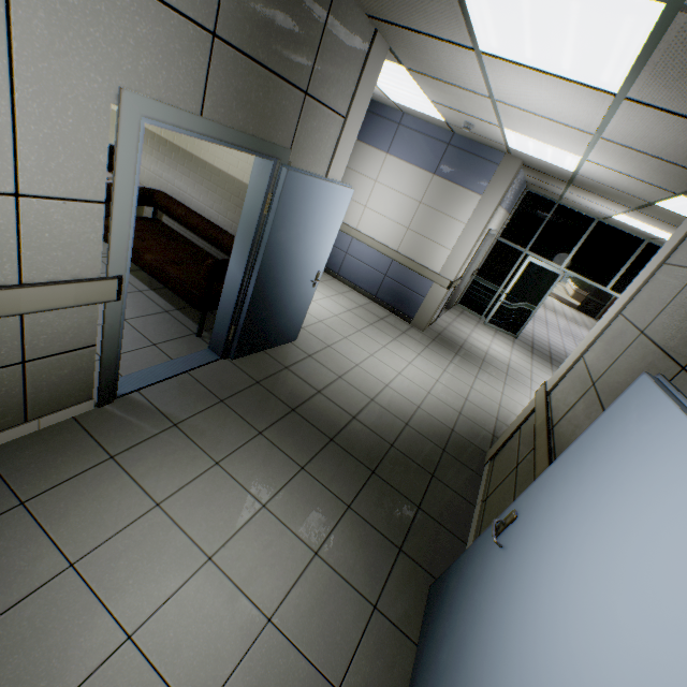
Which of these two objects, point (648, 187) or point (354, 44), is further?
point (648, 187)

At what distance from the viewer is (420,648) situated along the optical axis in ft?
6.82

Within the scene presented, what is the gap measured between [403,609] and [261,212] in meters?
3.23

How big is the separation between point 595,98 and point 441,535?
11.5 ft

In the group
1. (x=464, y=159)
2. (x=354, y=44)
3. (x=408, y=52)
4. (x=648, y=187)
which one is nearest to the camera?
(x=354, y=44)

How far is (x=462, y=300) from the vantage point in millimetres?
9648

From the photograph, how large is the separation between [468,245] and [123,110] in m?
5.52

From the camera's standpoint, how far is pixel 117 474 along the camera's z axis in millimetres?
2328

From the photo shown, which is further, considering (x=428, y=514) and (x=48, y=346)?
(x=428, y=514)

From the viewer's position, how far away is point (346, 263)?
24.1ft

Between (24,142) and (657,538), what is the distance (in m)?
2.87

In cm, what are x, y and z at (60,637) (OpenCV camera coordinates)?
(-133, 138, 162)

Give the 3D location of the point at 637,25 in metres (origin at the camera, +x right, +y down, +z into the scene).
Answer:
(1.30, -1.41, 1.52)

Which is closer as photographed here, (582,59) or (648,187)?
(582,59)

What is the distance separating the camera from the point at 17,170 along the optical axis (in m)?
1.57

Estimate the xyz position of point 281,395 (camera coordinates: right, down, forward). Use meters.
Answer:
(-0.66, 0.55, 3.65)

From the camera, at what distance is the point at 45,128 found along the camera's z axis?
1573 mm

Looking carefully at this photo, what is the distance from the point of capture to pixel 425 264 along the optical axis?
21.6ft

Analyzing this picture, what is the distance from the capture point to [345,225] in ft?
23.3

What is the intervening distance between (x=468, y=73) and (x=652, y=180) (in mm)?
2265

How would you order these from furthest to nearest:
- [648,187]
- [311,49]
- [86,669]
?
[648,187]
[311,49]
[86,669]

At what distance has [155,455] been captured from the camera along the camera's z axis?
2547 millimetres

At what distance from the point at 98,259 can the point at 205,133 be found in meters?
1.03
